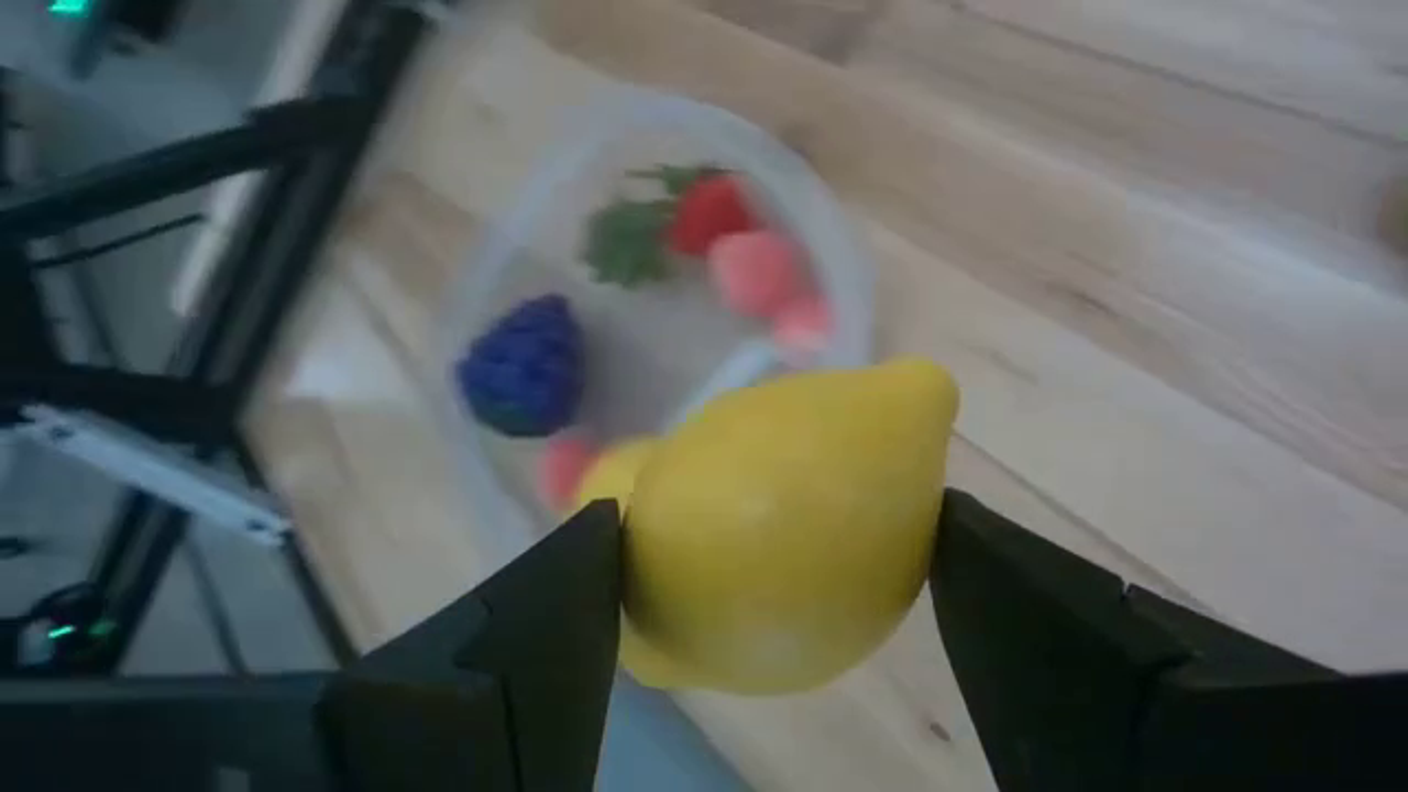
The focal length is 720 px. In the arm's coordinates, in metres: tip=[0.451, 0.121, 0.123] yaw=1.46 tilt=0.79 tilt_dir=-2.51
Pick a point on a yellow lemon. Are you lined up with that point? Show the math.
Yellow lemon: pixel (784, 529)
Where the gripper would land if it went straight down: (776, 522)
Error right in the picture ≈ 0.011 m
Error up in the picture ≈ -0.001 m
Picture right, in the arm's axes = (cos(yaw), sin(yaw)) = (cos(1.46), sin(1.46)) = (0.111, 0.994)
Picture up, in the arm's axes = (-sin(yaw), cos(yaw)) = (-0.994, 0.111)
Move = error right * picture right + error up * picture up = 0.011 * (0.111, 0.994) + (-0.001) * (-0.994, 0.111) = (0.002, 0.011) m
New position = tip + move = (0.451, 0.121) + (0.002, 0.011) = (0.453, 0.132) m
Distance to move = sqrt(0.002^2 + 0.011^2) = 0.011 m
Lined up (within 0.02 m)? 0.011 < 0.02, so yes
